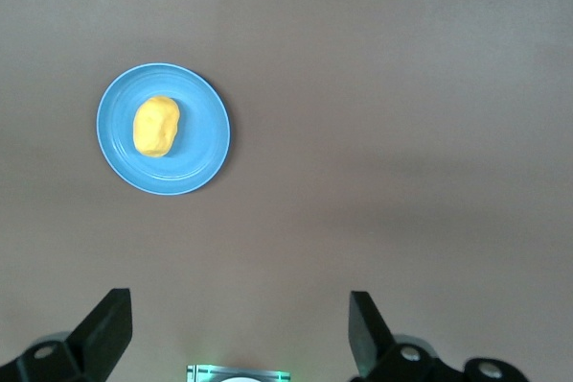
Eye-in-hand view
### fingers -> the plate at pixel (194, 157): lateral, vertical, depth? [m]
0.100 metres left, 0.020 metres up and 0.421 metres forward.

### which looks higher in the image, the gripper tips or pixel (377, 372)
The gripper tips.

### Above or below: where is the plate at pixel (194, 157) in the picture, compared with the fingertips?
Above.

